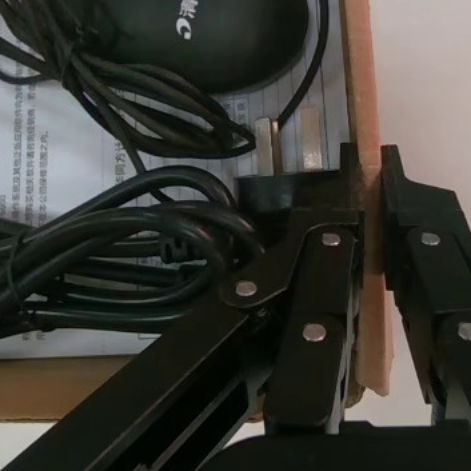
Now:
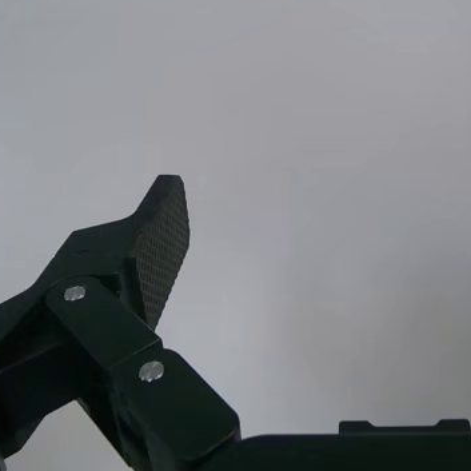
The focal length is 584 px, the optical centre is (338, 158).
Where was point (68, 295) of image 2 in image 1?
on the gripper
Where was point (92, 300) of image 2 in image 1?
on the gripper
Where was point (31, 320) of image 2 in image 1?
on the gripper
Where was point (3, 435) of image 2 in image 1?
on the gripper
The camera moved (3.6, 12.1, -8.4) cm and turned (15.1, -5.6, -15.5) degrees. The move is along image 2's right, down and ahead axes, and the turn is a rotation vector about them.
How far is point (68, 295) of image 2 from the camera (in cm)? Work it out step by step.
Match in image 1: it moves with the camera, so can't triangulate
Depth by eye ≈ 9.7 cm
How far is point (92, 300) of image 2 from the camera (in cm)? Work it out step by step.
Match in image 1: it moves with the camera, so can't triangulate
Depth by eye ≈ 9.5 cm
